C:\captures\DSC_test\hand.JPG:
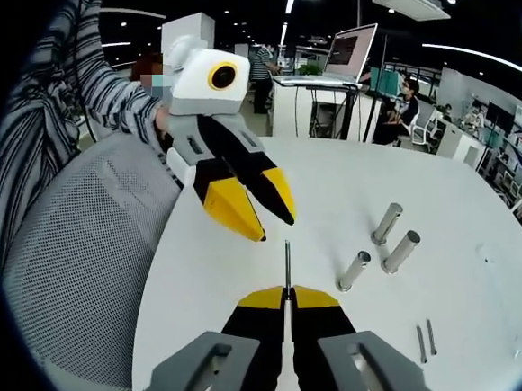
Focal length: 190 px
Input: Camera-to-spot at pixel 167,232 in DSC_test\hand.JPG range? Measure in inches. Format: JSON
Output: {"value_in": 9.9}
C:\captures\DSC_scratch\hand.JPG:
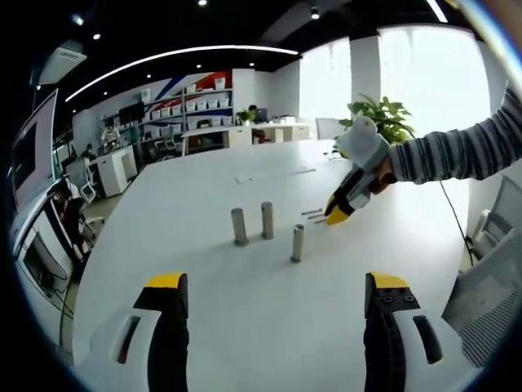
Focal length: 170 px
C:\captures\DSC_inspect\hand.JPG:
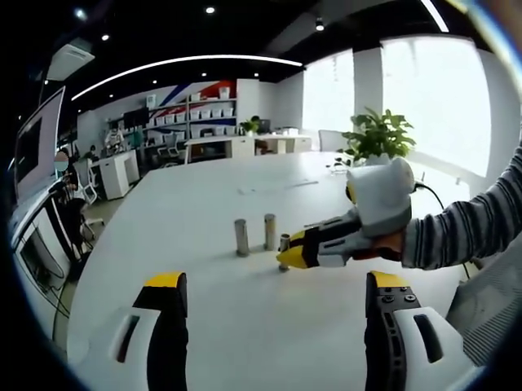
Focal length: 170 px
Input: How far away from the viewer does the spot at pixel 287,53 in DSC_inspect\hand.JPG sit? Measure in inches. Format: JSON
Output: {"value_in": 129.0}
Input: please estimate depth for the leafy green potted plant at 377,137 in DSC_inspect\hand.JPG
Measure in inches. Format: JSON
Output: {"value_in": 27.2}
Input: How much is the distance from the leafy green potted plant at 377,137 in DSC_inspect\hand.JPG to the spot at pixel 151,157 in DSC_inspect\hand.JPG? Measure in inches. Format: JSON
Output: {"value_in": 209.3}
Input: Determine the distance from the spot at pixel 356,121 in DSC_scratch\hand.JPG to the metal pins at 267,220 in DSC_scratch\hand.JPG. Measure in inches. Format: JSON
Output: {"value_in": 8.3}
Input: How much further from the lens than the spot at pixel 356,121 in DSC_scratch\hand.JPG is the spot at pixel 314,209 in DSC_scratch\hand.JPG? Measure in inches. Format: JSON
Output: {"value_in": 6.7}
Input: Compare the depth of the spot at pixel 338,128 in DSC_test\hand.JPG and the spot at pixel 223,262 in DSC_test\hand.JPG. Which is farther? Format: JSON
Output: {"value": "spot at pixel 338,128 in DSC_test\\hand.JPG"}
